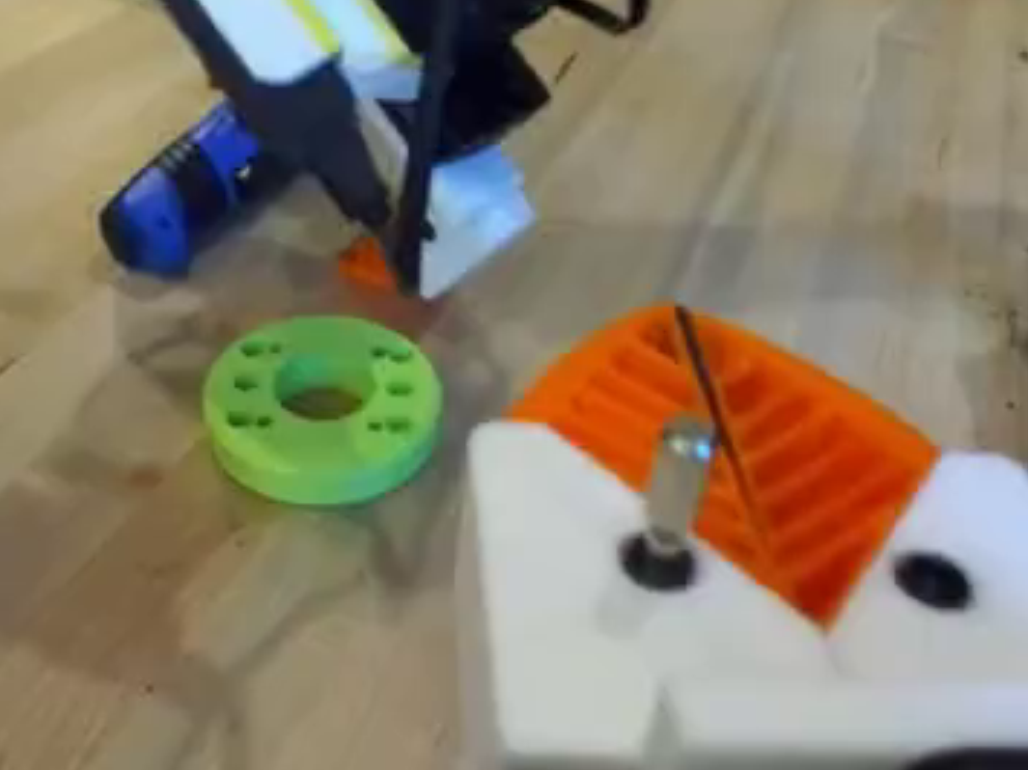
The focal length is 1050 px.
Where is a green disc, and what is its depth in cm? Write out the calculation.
Pixel: (325, 395)
Endpoints: (204, 411), (438, 411)
Size in pixels = 438 - 204 = 234 px
Physical size ≈ 8.5 cm
Distance from the camera = focal length × physical size / size in pixels = 1050 × 8.5 / 234 = 38.1 cm
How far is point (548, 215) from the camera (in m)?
0.535
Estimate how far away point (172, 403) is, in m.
0.410
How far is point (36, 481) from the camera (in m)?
0.375
